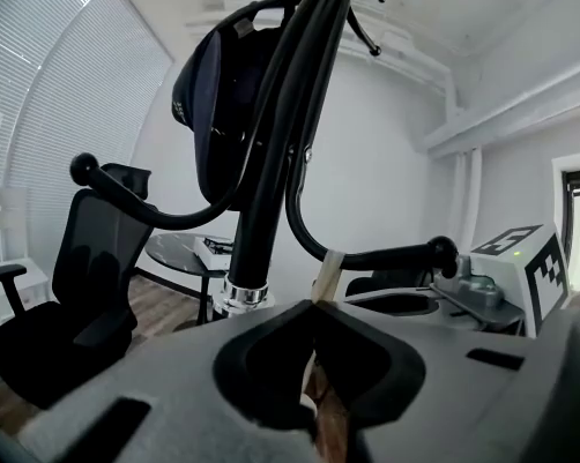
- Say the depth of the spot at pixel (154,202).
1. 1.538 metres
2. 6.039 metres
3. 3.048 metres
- 1
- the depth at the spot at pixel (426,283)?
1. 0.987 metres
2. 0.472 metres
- 2
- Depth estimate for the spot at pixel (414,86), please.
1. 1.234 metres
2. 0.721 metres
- 1
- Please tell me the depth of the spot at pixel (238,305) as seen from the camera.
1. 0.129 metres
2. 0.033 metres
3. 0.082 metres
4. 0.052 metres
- 1
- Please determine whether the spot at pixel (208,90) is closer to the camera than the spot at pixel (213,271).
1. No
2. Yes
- 2
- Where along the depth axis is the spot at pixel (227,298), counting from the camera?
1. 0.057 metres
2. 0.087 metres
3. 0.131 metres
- 3
